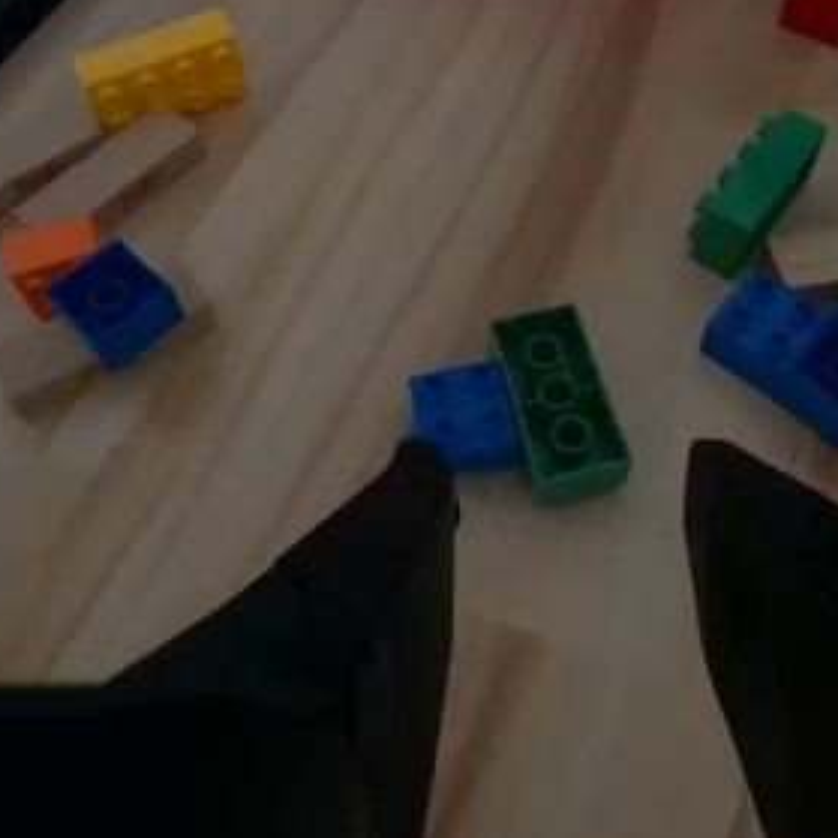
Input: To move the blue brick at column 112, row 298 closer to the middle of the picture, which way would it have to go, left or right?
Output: Right.
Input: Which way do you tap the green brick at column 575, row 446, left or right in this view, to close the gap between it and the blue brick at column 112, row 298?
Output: Left.
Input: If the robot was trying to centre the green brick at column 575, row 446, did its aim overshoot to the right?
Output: No.
